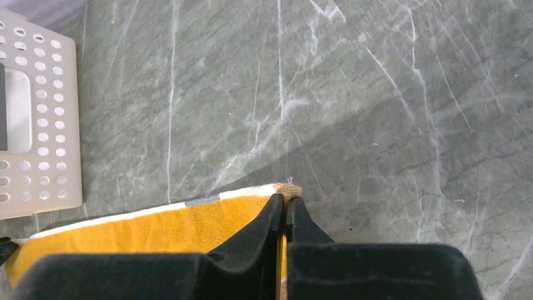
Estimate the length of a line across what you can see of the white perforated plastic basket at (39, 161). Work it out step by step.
Physical span ~ 19.0 cm
Opposite edges: (41, 27), (41, 212)
Span in pixels = 212 - 27 = 185 px
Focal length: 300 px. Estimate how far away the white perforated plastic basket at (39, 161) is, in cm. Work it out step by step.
Depth = focal length * physical span / span in pixels = 300 * 19.0 / 185 = 30.8 cm
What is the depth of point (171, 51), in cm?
27.6
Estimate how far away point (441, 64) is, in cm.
17.5
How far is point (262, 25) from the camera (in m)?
0.231
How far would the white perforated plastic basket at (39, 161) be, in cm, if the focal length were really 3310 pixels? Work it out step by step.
Depth = focal length * physical span / span in pixels = 3310 * 19.0 / 185 = 339.9 cm
